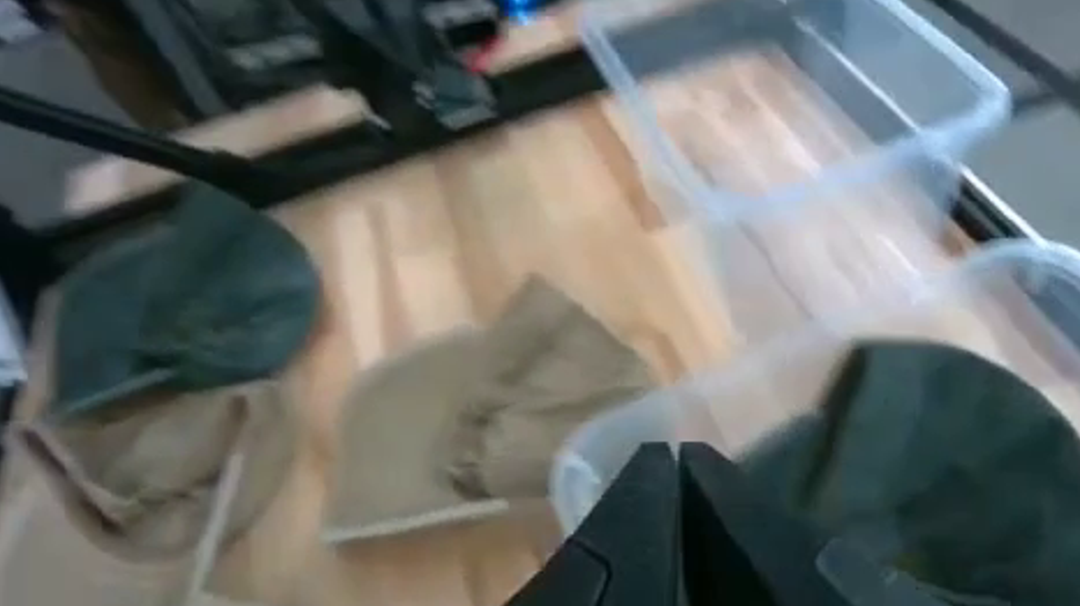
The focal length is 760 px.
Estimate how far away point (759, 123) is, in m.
0.656
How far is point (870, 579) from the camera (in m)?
0.067
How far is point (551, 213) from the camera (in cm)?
63.0
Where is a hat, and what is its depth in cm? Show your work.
Position in the image: (186, 315)
Endpoints: (58, 312), (313, 267)
Span in pixels = sqrt((313 - 58)**2 + (312 - 267)**2) = 259 px
Physical span ~ 20.7 cm
Depth = focal length * physical span / span in pixels = 760 * 20.7 / 259 = 60.7 cm
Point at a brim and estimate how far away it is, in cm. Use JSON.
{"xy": [396, 496], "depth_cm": 48.7}
